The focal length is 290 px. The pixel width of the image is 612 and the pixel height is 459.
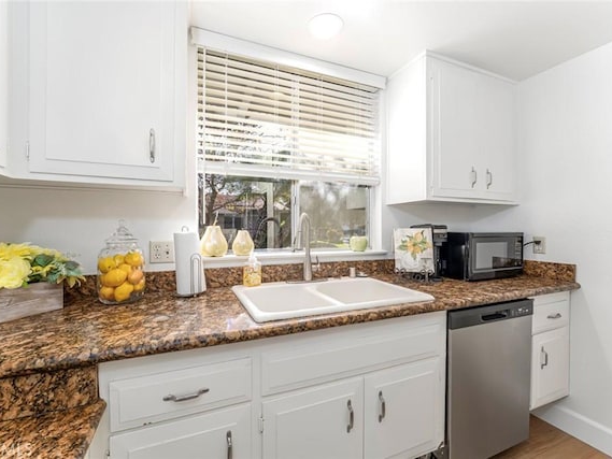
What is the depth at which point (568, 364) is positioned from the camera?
182 centimetres

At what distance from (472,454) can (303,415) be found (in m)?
0.96

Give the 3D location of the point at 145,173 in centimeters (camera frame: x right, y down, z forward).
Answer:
(-65, -23, 114)

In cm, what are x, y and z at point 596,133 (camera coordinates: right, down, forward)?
(168, -56, 173)

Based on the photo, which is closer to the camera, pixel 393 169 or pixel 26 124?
pixel 26 124

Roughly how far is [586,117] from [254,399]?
237 centimetres

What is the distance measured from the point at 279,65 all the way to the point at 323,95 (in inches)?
13.3

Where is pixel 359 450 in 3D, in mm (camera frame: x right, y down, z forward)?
(214, 891, 1169)

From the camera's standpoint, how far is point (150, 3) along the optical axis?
113 centimetres

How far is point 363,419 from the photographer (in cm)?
117

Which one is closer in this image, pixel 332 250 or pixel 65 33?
pixel 65 33

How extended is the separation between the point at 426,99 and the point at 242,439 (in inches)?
74.8

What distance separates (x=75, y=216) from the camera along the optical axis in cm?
131

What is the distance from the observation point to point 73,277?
1.10 m

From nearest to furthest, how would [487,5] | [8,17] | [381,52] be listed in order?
[8,17]
[487,5]
[381,52]

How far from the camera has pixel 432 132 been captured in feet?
5.72

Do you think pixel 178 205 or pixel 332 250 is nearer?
pixel 178 205

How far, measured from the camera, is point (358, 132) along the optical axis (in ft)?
6.53

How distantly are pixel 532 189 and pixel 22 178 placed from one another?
2774mm

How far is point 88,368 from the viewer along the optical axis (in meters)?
0.79

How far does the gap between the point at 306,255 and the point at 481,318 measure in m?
0.92

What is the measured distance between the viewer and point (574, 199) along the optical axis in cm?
182

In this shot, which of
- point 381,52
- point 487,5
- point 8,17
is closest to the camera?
point 8,17
